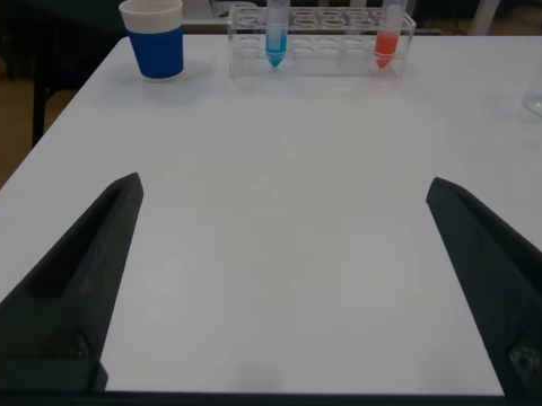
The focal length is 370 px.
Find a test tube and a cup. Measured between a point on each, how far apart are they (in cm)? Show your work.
Test tube: pixel (276, 17), depth ≈ 45.5 cm
Cup: pixel (158, 55), depth ≈ 46.6 cm
Difference in the image plane ≈ 15.6 cm
Depth difference = 46.6 - 45.5 = 1.1 cm
Total distance = √(difference in the image plane² + depth difference²) = √(15.6² + 1.1²) = 15.6 cm
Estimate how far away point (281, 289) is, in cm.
26.0
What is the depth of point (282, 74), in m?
0.51
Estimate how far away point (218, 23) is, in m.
1.97
